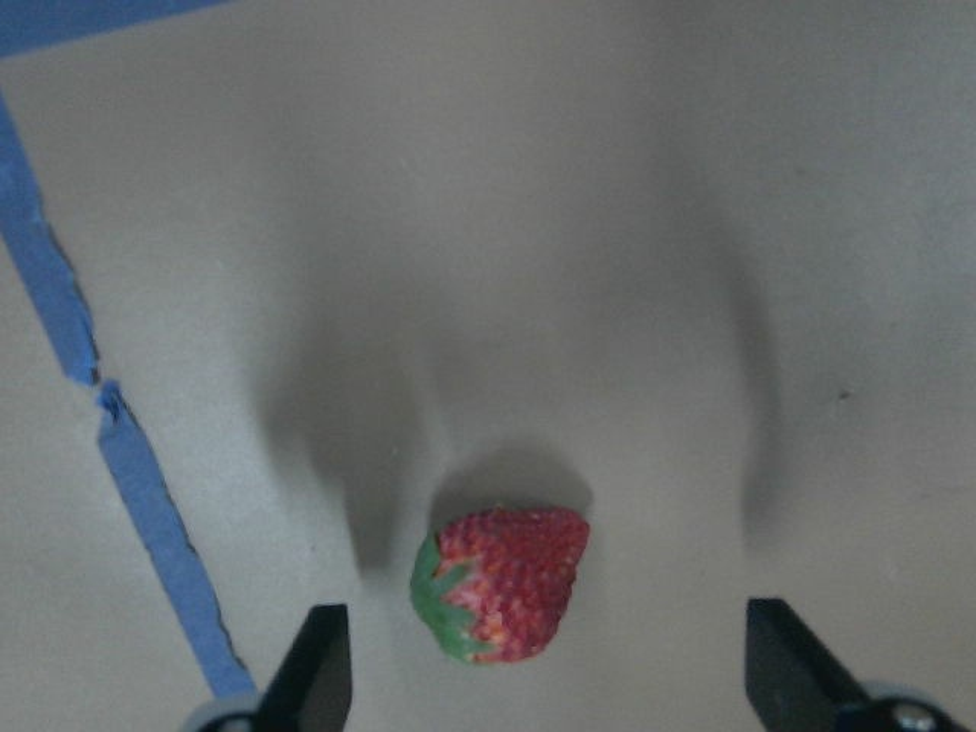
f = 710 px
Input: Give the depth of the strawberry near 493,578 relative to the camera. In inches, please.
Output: 5.4 inches.
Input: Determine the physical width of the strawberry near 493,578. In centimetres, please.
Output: Around 3.2 centimetres, I'd say.
